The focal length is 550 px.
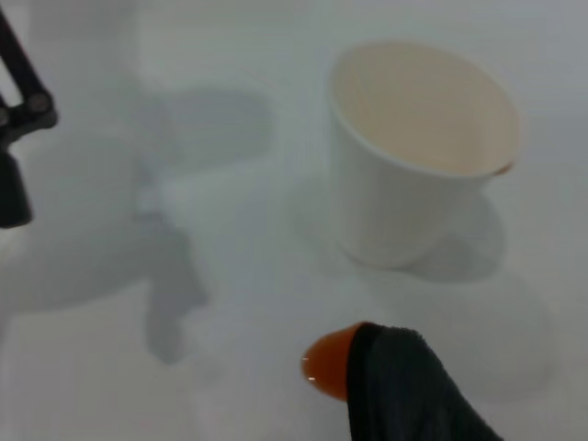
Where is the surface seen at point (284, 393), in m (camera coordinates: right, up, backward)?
(-0.007, -0.073, -0.237)

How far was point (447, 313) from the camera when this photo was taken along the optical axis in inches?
10.48

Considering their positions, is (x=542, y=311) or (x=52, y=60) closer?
(x=542, y=311)

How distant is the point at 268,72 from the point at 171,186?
105 millimetres

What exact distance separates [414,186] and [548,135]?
6.85 inches

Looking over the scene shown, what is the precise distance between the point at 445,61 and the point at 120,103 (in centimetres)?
18.3

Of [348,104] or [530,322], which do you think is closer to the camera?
[348,104]

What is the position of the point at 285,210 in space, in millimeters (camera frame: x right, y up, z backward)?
(-8, 6, -290)

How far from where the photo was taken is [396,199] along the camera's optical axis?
8.71 inches

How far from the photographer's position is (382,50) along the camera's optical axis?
240 mm

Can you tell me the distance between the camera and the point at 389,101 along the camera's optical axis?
251mm

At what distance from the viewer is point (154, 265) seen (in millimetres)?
264

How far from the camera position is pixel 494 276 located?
0.281 meters

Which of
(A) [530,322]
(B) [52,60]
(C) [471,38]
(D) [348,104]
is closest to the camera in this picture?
(D) [348,104]

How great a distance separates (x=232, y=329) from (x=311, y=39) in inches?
8.27

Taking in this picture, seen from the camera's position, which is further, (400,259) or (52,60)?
(52,60)

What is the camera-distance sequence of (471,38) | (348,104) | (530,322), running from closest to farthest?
(348,104)
(530,322)
(471,38)

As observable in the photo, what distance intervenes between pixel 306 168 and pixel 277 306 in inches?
3.36

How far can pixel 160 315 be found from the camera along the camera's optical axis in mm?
251

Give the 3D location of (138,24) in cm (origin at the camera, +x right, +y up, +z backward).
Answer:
(-10.4, 12.7, -35.9)

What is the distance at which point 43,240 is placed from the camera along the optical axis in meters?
0.266

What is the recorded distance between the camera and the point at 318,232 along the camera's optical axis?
284 millimetres

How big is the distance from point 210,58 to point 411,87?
0.151 meters
